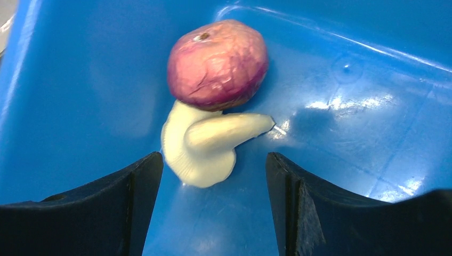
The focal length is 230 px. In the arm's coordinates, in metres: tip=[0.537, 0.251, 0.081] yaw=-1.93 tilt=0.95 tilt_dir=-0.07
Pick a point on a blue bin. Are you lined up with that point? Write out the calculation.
Blue bin: at (353, 94)
Spot straight below the gripper: (232, 152)
Gap right in the picture: about 0.090 m
Gap up in the picture: about 0.045 m
Picture right, in the arm's axes = (cos(yaw), sin(yaw)) = (cos(-1.93), sin(-1.93)) = (-0.352, -0.936)
Picture up, in the arm's axes = (-sin(yaw), cos(yaw)) = (0.936, -0.352)
Move = gap right * picture right + gap up * picture up = 0.090 * (-0.352, -0.936) + 0.045 * (0.936, -0.352) = (0.010, -0.100) m
Goal = tip + move = (0.537, 0.251) + (0.010, -0.100) = (0.547, 0.151) m
Length of the move = sqrt(0.010^2 + (-0.100)^2) = 0.100 m
Lined up (within 0.02 m)? 0.100 >= 0.02, so no
